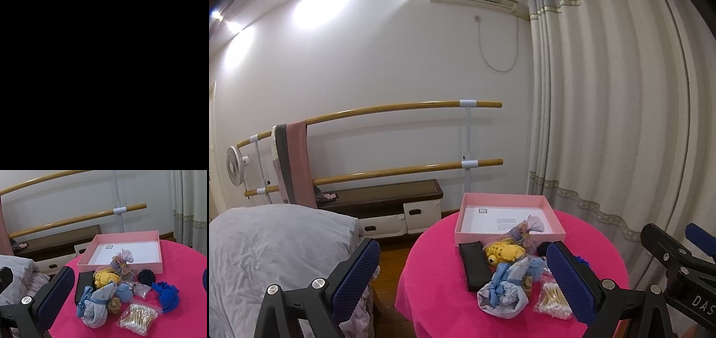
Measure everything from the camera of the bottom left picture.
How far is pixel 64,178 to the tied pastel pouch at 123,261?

57.2 inches

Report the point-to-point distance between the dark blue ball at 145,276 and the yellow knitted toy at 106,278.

4.6 inches

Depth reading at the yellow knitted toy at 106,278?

16.3 inches

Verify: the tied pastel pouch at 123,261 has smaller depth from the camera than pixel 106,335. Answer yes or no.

No

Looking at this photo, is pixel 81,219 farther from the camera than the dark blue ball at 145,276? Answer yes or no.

Yes

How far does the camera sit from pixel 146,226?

76.4 inches

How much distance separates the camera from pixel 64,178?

59.7 inches

